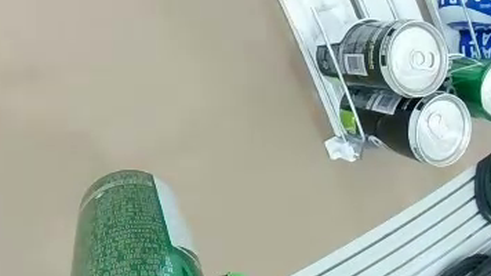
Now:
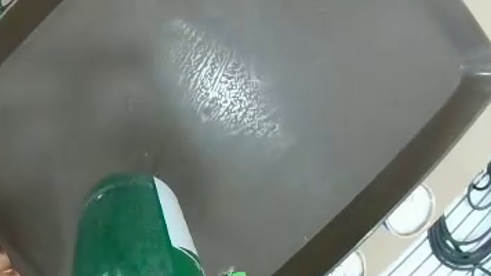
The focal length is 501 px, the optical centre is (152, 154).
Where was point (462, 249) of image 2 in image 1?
out of view
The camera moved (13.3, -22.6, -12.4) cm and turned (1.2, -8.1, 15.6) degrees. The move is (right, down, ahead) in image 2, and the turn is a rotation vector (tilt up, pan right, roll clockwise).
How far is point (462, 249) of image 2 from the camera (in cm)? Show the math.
In image 1: out of view, so can't triangulate
Depth by eye ≈ 69.5 cm
